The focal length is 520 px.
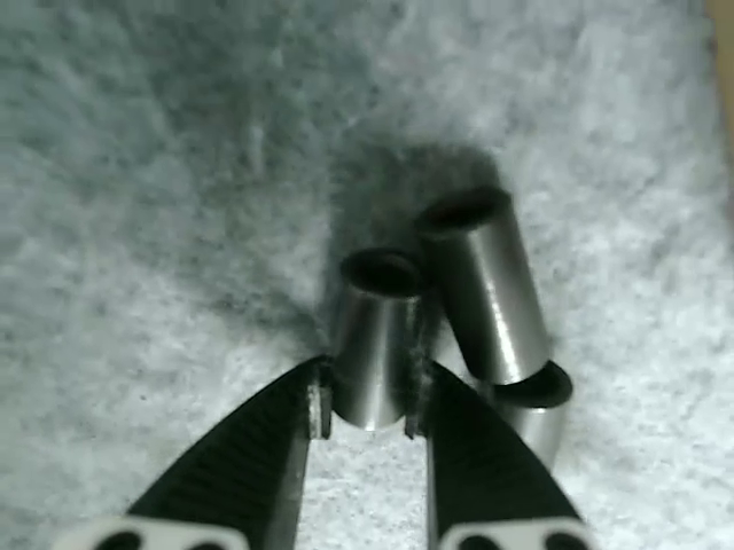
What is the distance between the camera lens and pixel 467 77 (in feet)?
0.295

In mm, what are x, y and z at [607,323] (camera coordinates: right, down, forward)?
(49, 10, 112)

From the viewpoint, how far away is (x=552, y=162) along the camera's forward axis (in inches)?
3.77

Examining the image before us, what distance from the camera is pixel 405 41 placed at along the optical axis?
0.288 feet

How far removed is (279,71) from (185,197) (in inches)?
1.27

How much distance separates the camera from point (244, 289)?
0.114m

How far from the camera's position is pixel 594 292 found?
10.9 centimetres

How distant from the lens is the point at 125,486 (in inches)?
5.87

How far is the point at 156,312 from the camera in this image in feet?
0.388

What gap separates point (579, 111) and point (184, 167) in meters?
0.074

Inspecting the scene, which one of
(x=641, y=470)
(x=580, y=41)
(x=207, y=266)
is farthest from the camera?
(x=641, y=470)

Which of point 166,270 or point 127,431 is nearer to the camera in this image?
point 166,270

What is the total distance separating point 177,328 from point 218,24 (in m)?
0.067

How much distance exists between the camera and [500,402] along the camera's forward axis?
4.19 inches

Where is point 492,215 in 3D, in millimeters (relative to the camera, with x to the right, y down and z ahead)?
(19, -10, 89)

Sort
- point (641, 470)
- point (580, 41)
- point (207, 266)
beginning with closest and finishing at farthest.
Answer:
1. point (580, 41)
2. point (207, 266)
3. point (641, 470)

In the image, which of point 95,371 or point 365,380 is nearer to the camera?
point 365,380

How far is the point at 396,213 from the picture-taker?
4.05 inches

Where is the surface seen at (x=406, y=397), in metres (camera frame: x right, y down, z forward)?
(0.005, 0.026, 0.111)

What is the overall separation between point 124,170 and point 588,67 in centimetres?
8.8

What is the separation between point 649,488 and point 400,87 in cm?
12.0

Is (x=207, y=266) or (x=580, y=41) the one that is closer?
(x=580, y=41)
